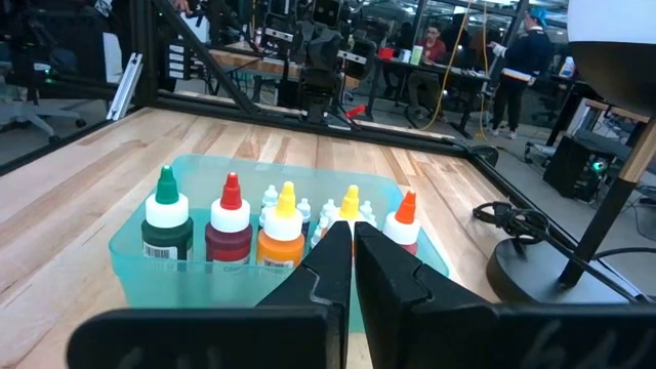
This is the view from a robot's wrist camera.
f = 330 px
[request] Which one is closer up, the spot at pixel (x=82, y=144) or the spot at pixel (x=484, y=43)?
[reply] spot at pixel (x=82, y=144)
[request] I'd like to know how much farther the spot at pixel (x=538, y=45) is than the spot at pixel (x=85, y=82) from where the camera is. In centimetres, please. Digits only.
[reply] 253.1
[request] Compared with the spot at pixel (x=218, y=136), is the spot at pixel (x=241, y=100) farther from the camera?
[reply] yes
